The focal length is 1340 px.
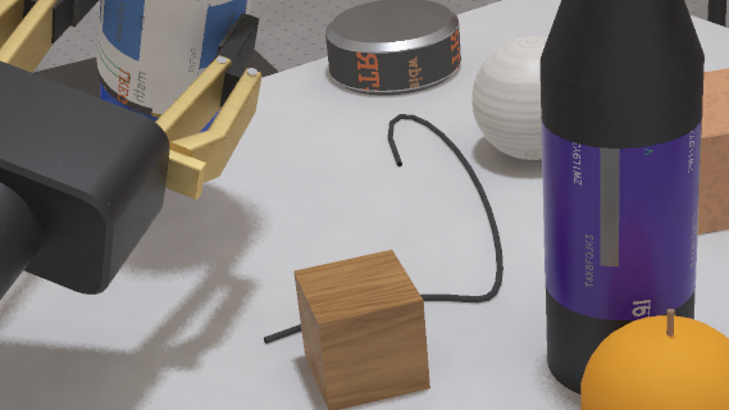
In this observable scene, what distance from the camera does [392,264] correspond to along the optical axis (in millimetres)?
571

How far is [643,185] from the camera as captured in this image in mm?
499

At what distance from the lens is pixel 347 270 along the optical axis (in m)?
0.570

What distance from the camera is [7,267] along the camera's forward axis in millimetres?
493

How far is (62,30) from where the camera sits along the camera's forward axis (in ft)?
2.038

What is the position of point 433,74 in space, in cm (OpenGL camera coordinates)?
(4.3, 8.1, -83.4)

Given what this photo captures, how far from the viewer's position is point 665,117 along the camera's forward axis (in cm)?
48.8

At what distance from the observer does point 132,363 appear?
0.601 metres

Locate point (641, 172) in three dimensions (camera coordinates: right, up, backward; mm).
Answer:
(101, 12, -497)

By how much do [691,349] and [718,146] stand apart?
0.183m

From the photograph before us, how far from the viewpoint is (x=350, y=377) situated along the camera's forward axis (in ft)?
1.811

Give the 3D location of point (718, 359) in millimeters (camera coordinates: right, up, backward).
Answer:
(124, -54, -477)

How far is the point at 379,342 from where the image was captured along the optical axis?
1.798 ft
